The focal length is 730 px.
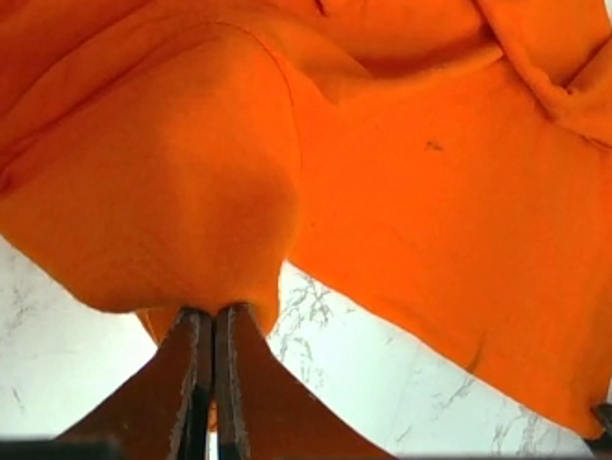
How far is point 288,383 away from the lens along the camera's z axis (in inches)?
3.88

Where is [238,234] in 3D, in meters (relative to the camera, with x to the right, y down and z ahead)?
(-0.015, 0.001, 0.161)

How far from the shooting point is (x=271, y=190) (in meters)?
0.18

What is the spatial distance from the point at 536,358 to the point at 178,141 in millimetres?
378

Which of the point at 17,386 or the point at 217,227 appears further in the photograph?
the point at 17,386

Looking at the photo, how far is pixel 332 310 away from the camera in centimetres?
35.2

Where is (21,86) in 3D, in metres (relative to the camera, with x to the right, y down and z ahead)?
(-0.087, -0.044, 0.214)

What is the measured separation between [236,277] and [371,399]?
254 mm

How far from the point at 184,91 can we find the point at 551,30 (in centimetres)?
28.6

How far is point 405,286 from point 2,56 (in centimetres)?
23.9

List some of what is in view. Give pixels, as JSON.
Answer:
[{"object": "orange t-shirt", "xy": [267, 52]}]

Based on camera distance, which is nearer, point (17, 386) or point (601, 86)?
point (17, 386)

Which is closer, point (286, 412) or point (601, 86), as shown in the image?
point (286, 412)

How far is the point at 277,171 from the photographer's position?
0.618 feet

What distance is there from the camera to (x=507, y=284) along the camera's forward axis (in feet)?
1.48

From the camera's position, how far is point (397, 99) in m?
0.34

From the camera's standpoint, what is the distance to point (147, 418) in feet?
0.28

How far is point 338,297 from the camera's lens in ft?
1.16
